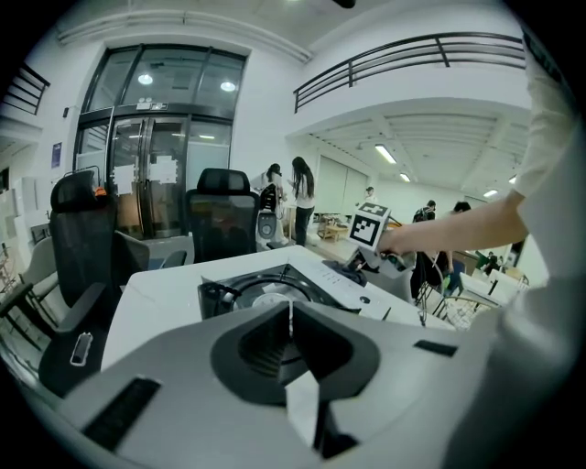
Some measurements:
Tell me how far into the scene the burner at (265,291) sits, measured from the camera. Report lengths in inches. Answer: Approximately 9.5 inches.
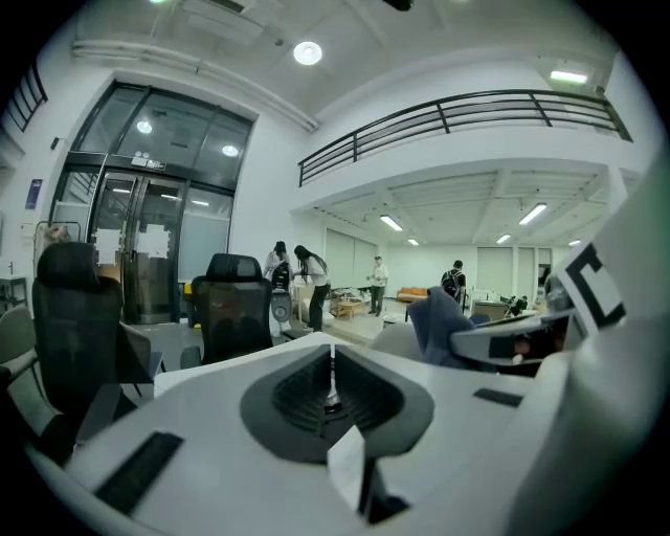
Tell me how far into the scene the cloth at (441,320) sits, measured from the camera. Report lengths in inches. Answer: Approximately 6.2 inches.
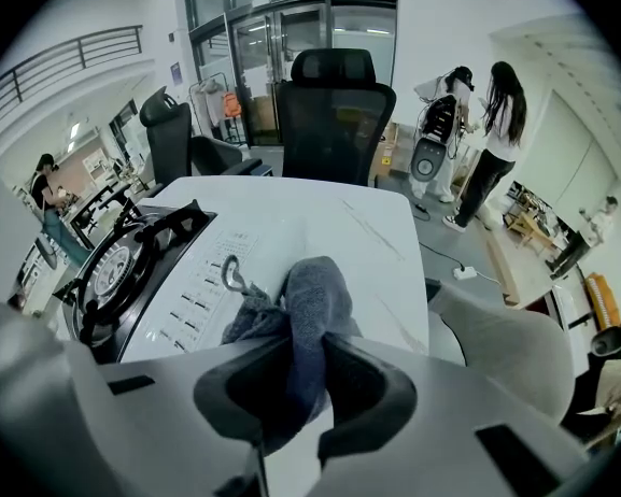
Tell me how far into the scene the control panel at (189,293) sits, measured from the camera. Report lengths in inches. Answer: Approximately 3.9 inches.
